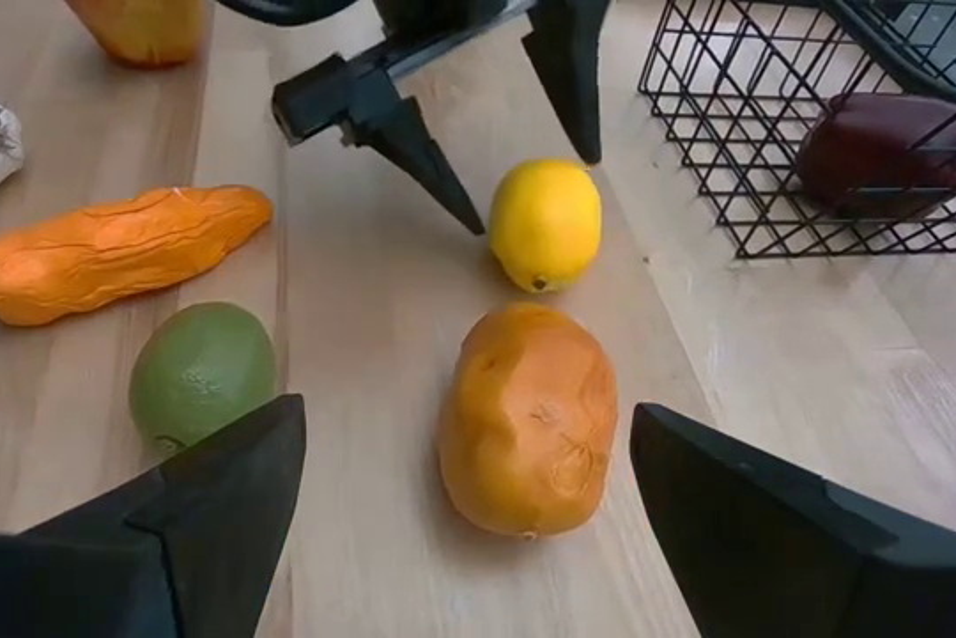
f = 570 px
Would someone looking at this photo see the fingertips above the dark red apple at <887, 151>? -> no
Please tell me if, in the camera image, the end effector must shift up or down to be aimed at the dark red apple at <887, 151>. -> up
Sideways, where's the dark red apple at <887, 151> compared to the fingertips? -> 23.5 centimetres to the right
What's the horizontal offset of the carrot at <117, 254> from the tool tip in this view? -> 13.4 centimetres to the left
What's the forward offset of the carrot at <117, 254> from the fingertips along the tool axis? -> 12.8 centimetres
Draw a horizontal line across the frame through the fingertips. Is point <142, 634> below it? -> yes
